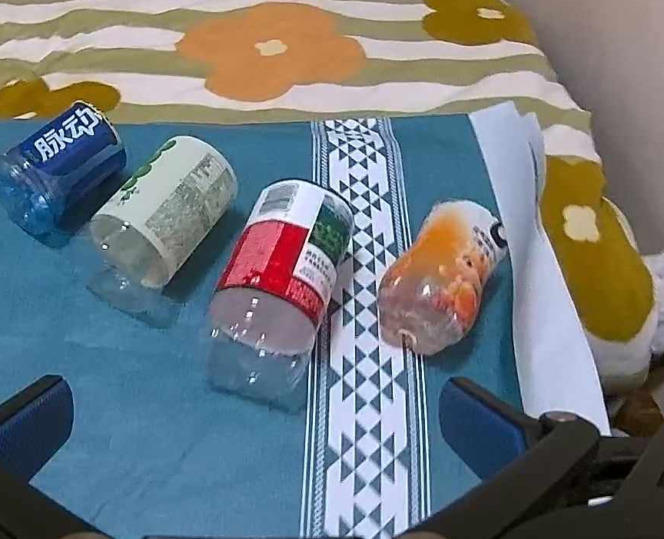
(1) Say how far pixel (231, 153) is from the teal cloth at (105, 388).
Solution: 21.1 cm.
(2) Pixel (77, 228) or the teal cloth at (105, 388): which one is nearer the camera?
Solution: The teal cloth at (105, 388).
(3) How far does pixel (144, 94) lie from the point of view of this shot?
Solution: 74.3 cm.
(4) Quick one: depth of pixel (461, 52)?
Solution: 84.4 cm.
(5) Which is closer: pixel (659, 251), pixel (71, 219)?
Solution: Pixel (71, 219).
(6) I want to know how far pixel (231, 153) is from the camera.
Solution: 43.5 cm.
